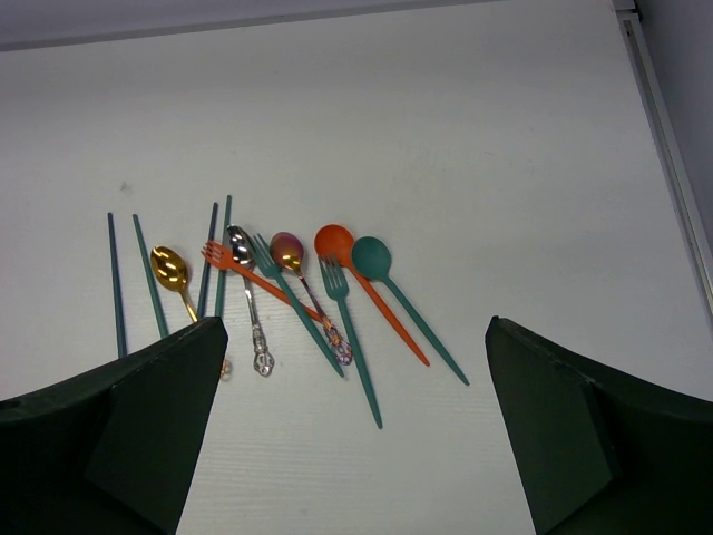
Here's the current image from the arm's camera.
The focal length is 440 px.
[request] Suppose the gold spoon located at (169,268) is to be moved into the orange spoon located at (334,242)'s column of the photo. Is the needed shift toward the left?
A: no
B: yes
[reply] A
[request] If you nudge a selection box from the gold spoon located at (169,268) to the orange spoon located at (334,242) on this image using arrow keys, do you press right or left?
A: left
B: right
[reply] B
